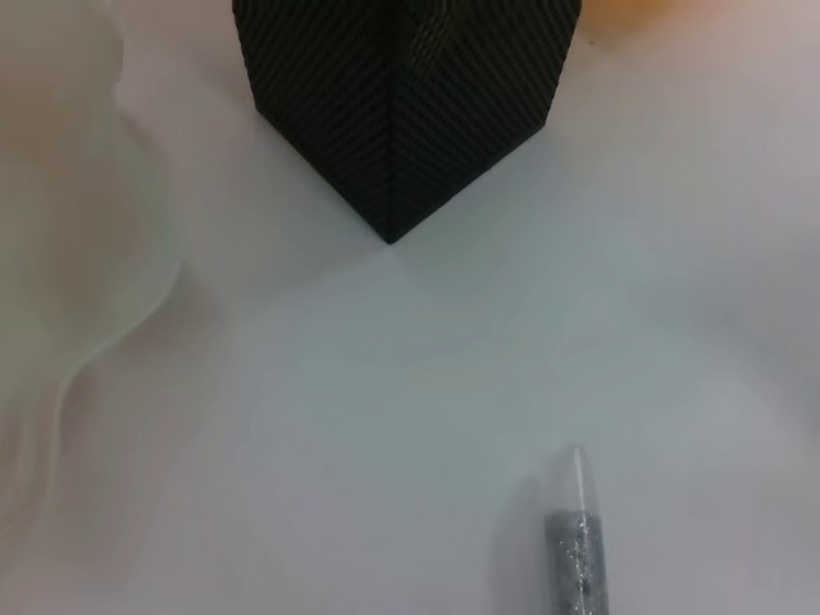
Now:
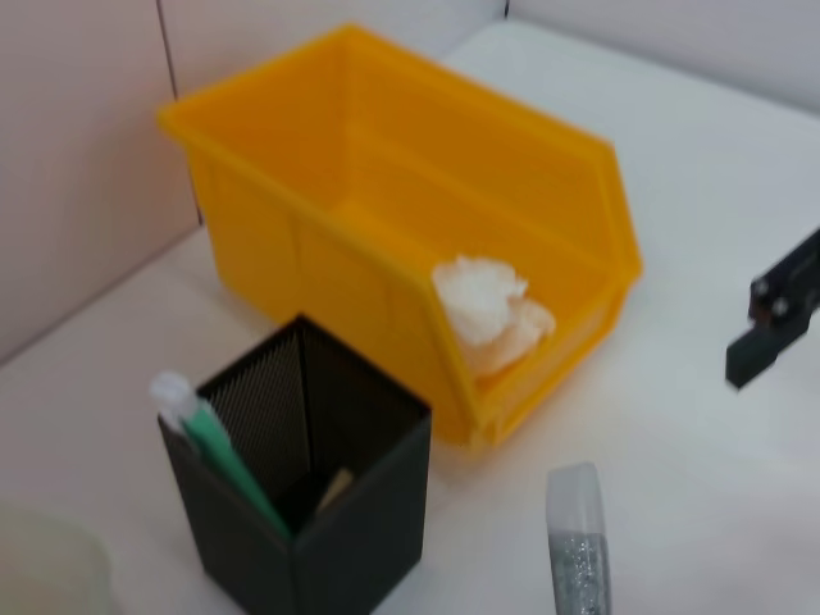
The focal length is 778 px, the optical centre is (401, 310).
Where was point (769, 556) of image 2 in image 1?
out of view
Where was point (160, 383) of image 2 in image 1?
out of view
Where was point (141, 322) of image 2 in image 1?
out of view
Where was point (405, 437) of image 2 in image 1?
out of view
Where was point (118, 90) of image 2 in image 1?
out of view
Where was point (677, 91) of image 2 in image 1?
out of view
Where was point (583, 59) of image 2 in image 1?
out of view
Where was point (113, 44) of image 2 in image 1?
out of view
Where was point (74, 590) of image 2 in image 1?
[77, 92]
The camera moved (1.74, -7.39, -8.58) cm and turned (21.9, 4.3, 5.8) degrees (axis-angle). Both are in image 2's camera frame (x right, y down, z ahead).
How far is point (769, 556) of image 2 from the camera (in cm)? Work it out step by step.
Match in image 1: out of view, so can't triangulate
Depth ≈ 36.4 cm
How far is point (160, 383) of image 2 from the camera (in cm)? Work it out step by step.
Match in image 1: out of view, so can't triangulate
Depth ≈ 26.9 cm
